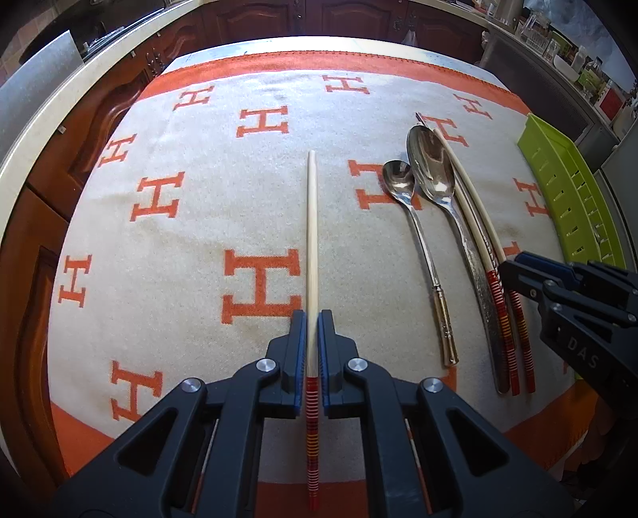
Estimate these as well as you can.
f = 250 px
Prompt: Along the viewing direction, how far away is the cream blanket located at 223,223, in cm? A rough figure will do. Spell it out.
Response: fifteen centimetres

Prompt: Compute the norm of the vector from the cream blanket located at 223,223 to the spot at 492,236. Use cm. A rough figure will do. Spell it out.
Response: nineteen centimetres

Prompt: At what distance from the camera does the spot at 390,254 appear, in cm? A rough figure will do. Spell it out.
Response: fourteen centimetres

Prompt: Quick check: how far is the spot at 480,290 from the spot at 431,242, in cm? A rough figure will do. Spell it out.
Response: five centimetres

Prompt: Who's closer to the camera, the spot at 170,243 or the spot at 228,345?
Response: the spot at 228,345

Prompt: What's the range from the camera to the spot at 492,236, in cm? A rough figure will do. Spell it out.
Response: fifteen centimetres

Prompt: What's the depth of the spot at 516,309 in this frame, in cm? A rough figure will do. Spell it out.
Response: twelve centimetres

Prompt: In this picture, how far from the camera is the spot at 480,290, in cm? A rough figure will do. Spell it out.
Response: thirteen centimetres

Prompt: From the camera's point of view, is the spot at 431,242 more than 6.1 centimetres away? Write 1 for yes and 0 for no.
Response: 1

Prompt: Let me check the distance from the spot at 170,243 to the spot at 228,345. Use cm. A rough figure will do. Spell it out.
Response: eight centimetres

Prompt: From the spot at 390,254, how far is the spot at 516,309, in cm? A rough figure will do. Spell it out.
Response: ten centimetres

